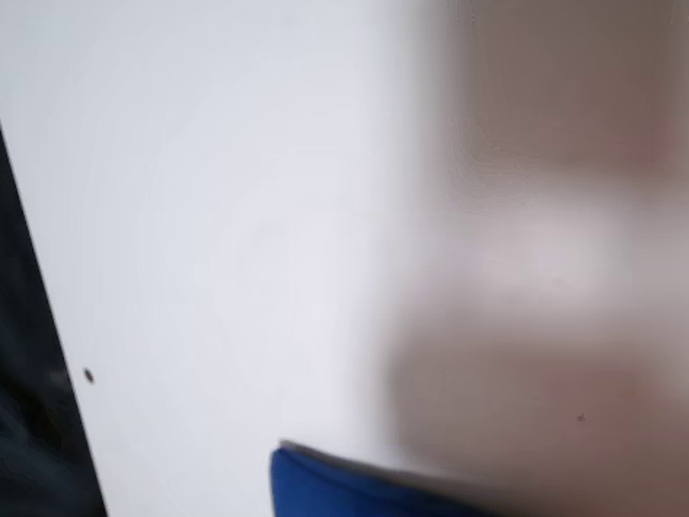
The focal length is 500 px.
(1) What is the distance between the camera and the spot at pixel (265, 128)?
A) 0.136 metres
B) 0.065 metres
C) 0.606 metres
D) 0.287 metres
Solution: A) 0.136 metres
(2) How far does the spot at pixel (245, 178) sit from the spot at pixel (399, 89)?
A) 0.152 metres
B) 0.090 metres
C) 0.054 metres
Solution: C) 0.054 metres
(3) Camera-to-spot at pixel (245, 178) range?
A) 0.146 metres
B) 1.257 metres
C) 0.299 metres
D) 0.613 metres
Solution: A) 0.146 metres
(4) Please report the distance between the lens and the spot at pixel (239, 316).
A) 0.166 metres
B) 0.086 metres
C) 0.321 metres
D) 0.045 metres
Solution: A) 0.166 metres
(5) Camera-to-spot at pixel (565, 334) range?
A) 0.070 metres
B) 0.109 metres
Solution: B) 0.109 metres
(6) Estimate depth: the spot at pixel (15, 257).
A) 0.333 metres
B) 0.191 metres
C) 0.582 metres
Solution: A) 0.333 metres
